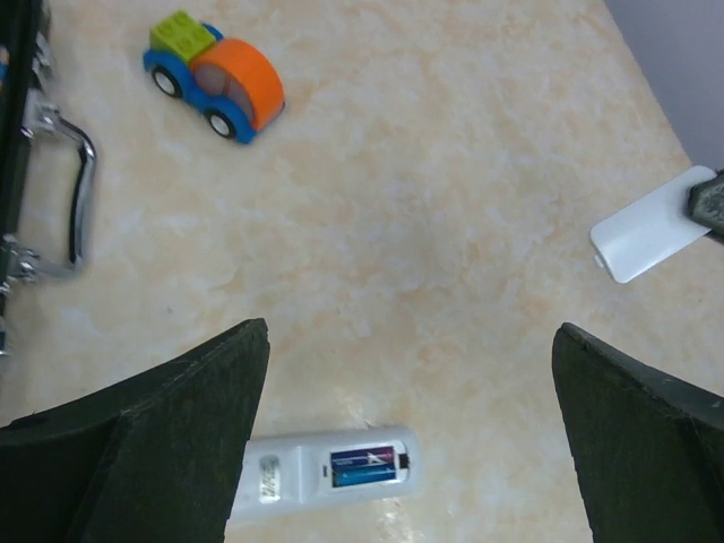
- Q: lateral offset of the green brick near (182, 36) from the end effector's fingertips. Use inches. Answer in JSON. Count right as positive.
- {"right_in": -6.3}
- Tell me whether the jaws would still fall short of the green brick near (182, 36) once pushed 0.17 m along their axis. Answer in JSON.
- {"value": true}
